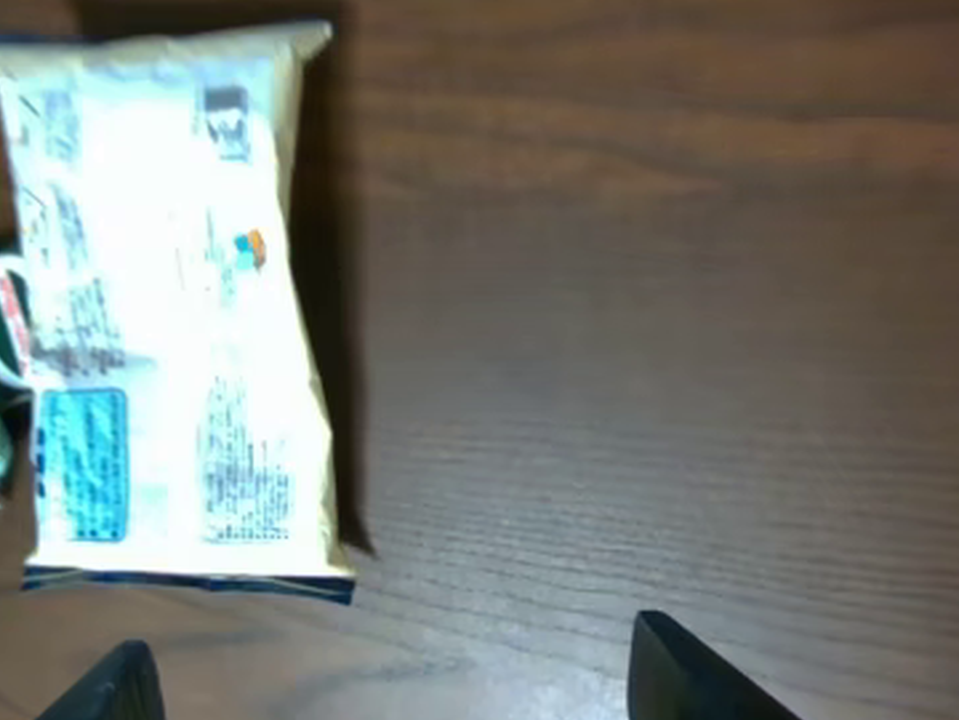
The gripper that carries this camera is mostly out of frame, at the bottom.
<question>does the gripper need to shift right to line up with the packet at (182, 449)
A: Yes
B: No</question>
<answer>B</answer>
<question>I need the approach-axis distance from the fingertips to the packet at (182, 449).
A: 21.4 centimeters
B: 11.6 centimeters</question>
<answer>A</answer>
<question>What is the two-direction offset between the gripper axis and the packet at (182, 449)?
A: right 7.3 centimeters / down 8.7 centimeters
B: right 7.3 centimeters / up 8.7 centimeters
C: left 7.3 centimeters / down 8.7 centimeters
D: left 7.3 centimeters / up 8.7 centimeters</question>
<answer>C</answer>
